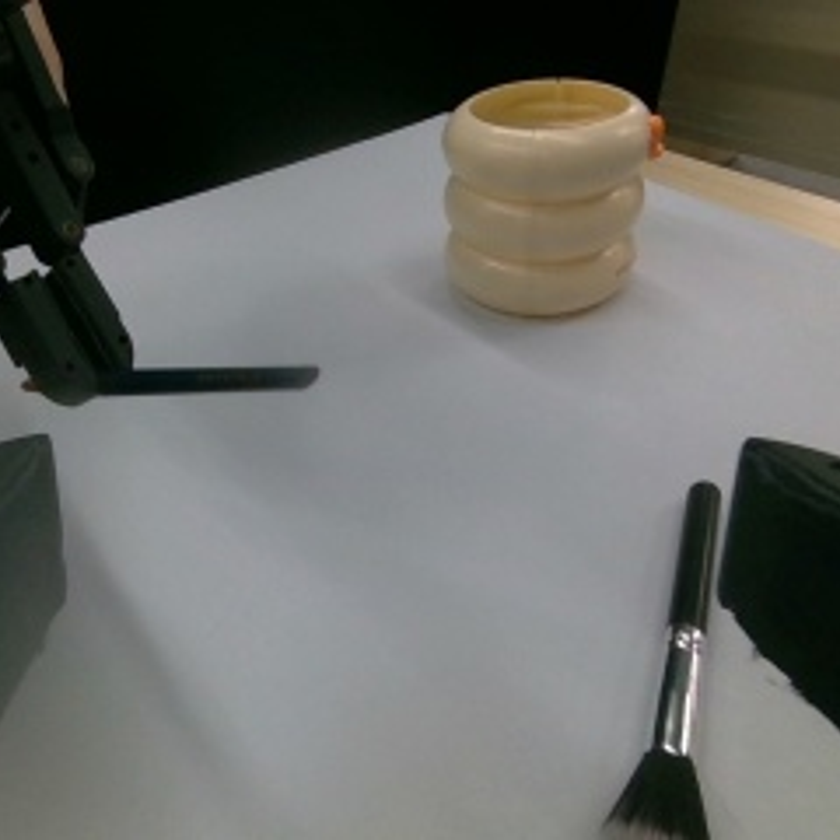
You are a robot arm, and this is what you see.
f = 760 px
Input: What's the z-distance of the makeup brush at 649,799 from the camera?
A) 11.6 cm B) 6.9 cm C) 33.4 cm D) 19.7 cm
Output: D
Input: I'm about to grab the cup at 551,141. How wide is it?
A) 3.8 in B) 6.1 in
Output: A
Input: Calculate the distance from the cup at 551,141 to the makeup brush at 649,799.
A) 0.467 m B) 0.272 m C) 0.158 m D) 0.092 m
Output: B
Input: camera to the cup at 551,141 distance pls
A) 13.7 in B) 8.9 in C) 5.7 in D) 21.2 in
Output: A
